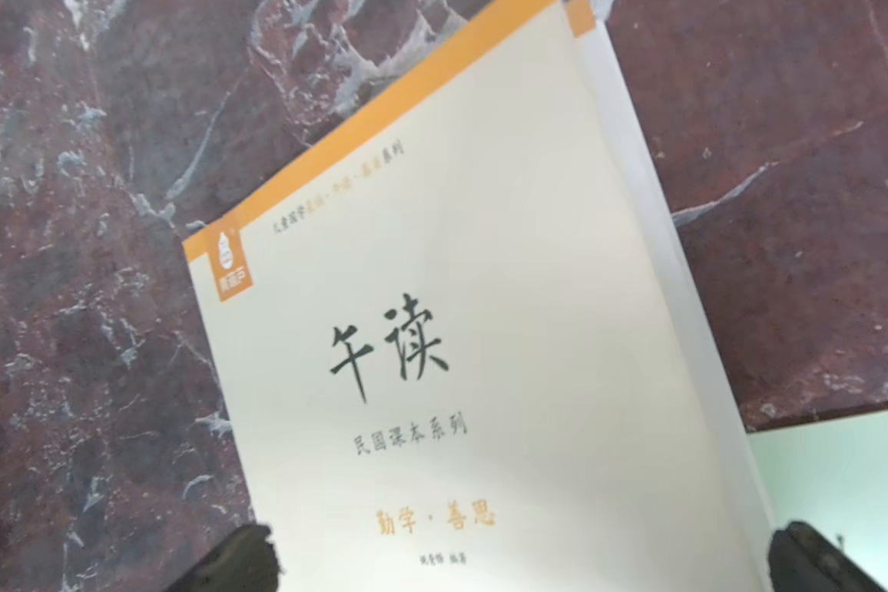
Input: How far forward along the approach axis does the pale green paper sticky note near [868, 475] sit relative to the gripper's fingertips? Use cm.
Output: 2.2
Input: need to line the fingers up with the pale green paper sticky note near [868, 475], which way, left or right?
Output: right
